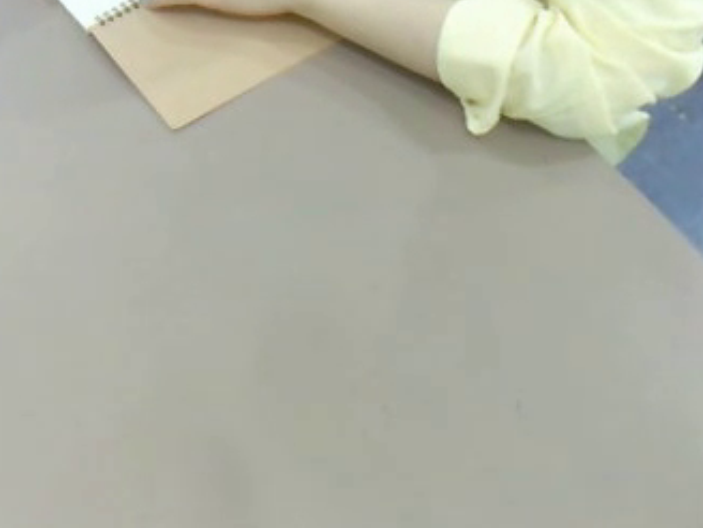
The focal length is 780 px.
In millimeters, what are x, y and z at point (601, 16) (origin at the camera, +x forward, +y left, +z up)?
(550, -183, 191)

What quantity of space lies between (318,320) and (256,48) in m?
0.249

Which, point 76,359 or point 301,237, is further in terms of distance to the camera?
point 301,237

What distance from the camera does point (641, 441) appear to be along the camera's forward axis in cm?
49.4

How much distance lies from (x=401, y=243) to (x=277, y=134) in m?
0.131

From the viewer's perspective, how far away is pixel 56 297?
51.4cm

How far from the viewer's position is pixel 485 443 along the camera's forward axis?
486 millimetres

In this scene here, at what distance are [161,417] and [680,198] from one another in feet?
5.091

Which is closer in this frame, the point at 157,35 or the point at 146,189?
the point at 146,189

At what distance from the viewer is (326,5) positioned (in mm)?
601

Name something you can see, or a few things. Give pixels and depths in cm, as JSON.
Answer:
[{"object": "notebook", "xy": [206, 46], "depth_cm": 62.7}]

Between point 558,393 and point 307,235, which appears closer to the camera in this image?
point 558,393

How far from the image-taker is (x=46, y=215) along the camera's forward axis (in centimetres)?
54.4

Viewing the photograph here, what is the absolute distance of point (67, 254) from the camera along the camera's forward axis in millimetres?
530

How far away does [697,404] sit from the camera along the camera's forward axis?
1.672 feet

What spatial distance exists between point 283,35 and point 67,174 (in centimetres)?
21.2

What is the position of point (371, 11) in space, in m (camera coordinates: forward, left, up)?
(0.593, -0.013, 0.198)

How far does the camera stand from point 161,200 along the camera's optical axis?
55.5cm
